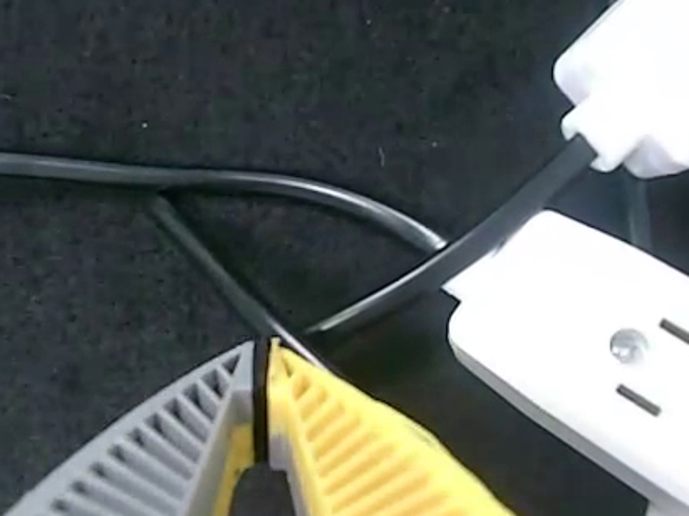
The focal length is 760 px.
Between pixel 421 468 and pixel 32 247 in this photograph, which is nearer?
pixel 421 468

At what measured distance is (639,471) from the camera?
0.111 metres

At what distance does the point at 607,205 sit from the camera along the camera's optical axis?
0.141m

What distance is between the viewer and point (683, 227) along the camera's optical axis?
0.463ft

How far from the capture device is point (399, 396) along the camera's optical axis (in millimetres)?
137

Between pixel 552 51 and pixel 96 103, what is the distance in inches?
3.41

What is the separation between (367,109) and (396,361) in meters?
0.047

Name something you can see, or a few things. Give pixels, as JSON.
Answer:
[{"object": "black cord", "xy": [36, 163]}]

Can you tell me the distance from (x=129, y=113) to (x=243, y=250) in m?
0.035

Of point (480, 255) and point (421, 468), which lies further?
point (480, 255)

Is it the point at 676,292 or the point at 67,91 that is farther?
the point at 67,91

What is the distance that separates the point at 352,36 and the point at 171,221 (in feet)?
0.162

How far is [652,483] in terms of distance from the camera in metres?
0.111

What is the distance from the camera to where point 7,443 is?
5.36 inches

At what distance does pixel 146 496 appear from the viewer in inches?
3.56

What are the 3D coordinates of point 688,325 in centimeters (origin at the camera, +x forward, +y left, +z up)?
(11.4, -5.0, -1.0)

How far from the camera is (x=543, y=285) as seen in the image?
120 mm

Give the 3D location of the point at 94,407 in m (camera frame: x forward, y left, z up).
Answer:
(0.137, 0.045, -0.027)
